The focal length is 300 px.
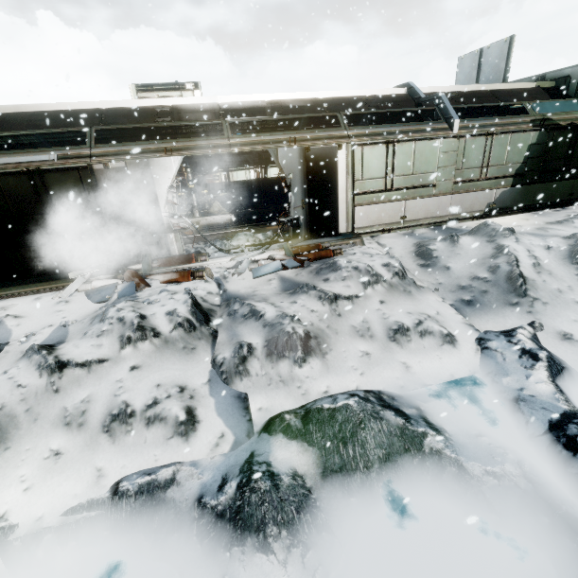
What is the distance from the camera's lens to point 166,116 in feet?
31.3

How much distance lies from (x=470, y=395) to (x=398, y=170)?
7.11 m

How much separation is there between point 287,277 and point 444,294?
385cm

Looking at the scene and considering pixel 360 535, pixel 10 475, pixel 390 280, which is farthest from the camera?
pixel 390 280

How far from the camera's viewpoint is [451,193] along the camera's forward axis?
405 inches

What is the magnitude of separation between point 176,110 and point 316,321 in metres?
8.54

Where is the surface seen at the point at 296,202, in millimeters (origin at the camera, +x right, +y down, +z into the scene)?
(225, -2519, 8830)

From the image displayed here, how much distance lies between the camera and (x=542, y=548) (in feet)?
10.3

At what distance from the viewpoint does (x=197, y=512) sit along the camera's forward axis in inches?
139

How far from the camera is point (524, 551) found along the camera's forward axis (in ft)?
10.4

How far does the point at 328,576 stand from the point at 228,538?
110 cm

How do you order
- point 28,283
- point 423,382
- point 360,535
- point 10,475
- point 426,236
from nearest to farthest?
point 360,535, point 10,475, point 423,382, point 28,283, point 426,236

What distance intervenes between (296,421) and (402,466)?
4.80 ft

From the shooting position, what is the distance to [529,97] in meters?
12.1

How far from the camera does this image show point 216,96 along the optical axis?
33.7 ft

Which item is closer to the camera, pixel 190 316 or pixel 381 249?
pixel 190 316

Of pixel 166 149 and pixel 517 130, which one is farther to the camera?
pixel 517 130

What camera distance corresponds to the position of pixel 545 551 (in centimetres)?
311

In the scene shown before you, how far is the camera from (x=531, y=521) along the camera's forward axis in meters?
3.32

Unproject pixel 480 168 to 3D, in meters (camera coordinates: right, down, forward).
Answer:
(6.49, -4.08, 10.20)

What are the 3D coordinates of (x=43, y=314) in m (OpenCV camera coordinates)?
(-5.49, 0.57, 6.84)

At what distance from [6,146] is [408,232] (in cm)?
1517
